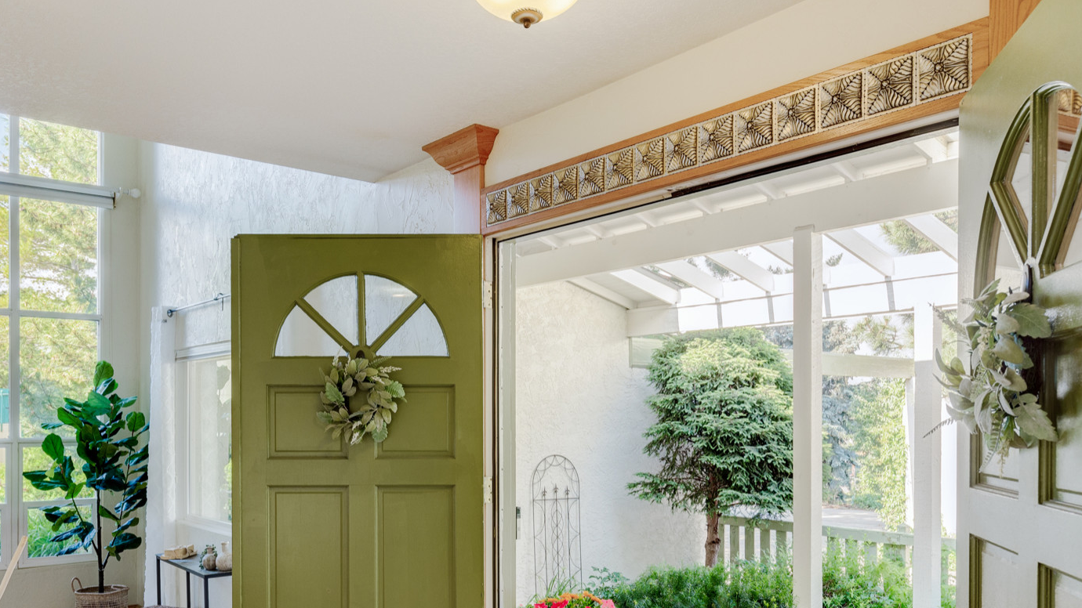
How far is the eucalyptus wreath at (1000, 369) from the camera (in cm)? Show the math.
Edges: (992, 281), (1003, 460)
Real span: about 29.7 cm
Span in pixels = sqrt((1003 - 992)^2 + (460 - 281)^2) = 179 px
Focal length: about 900 px
Depth = focal length * real span / span in pixels = 900 * 29.7 / 179 = 149.3 cm
